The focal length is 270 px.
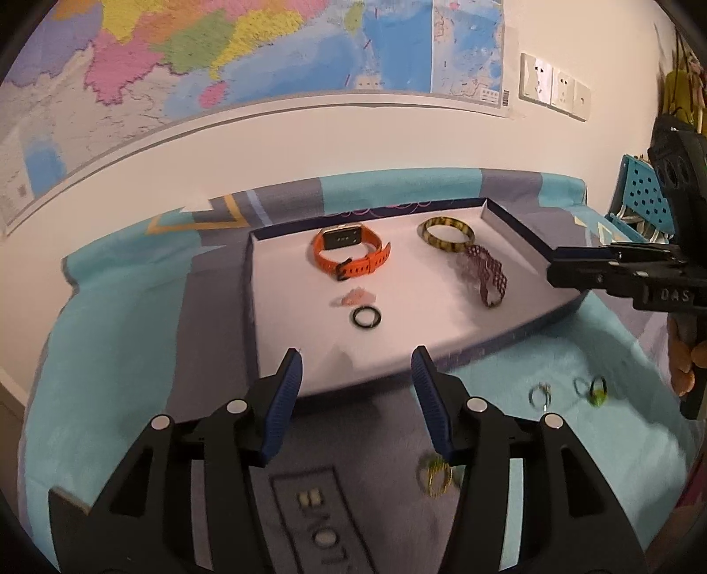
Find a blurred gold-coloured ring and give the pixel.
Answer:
(435,476)

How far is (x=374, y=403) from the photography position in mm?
162

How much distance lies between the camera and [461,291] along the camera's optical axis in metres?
0.23

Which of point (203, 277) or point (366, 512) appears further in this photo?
point (203, 277)

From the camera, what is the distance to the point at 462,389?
0.284 ft

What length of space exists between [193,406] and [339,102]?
1.126 feet

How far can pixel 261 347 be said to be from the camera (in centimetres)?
19.0

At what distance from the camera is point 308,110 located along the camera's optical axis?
27.3 centimetres

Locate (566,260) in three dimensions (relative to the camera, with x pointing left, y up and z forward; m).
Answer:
(-0.136, 0.016, 0.137)

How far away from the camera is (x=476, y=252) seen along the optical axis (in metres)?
0.24

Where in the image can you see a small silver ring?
[541, 394]

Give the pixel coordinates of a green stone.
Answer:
(594, 390)

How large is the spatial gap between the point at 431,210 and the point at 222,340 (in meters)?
0.26

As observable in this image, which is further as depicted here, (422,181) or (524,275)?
(422,181)

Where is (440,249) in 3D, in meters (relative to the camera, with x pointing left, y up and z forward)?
(-0.090, 0.038, 0.278)

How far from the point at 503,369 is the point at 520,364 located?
0.02 meters

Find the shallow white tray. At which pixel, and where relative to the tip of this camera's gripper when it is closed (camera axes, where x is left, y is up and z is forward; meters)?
[287, 318], offset (0.054, 0.008, 0.081)

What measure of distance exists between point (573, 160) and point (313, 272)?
24.48 inches

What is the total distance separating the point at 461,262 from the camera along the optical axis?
0.25 m

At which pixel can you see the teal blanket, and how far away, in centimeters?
(552,353), 17.8 centimeters

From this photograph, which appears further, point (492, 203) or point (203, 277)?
point (492, 203)

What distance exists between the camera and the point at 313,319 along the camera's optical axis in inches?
8.29
